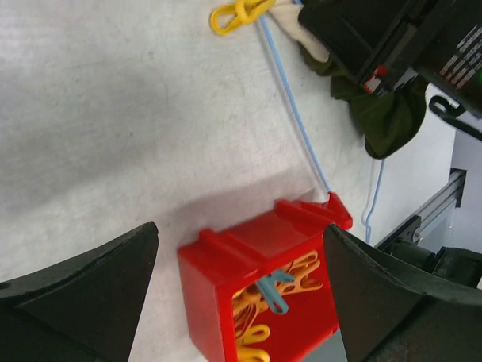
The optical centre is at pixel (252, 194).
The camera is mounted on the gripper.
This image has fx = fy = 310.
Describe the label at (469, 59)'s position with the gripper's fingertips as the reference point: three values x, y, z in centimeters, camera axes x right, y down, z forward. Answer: (13.0, -9.5, 2.8)
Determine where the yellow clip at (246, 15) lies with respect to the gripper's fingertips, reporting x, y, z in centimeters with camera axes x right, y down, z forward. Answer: (0.1, -14.5, 7.3)
